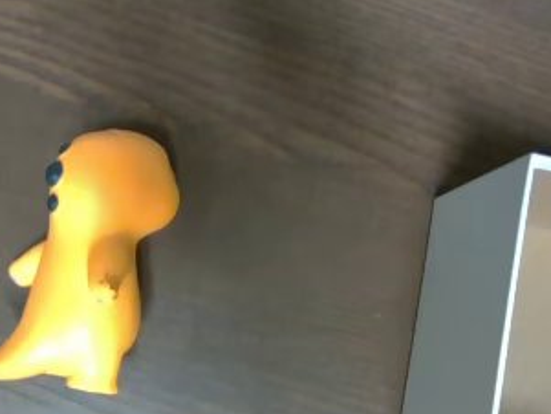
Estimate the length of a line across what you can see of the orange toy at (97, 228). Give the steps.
True size ≈ 13.0 cm
Edges: (44, 372), (133, 131)
Apparent size = √((133 − 44)² + (372 − 131)²) = 257 px
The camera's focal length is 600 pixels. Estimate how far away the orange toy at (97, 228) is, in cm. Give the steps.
Depth = focal length × true size / apparent size = 600 × 13.0 / 257 = 30.4 cm
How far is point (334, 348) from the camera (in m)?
0.361
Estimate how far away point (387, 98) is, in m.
0.381
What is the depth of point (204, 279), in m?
0.358
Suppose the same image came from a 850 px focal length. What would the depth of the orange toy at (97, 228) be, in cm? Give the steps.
Depth = focal length × true size / apparent size = 850 × 13.0 / 257 = 43.0 cm
